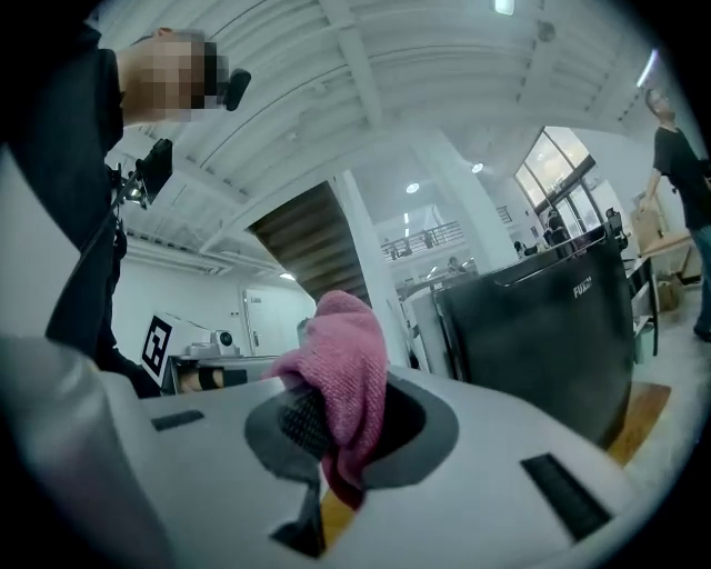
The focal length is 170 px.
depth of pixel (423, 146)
1.16 m
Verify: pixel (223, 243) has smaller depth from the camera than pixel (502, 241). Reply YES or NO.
NO
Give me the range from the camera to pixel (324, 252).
2.61 m
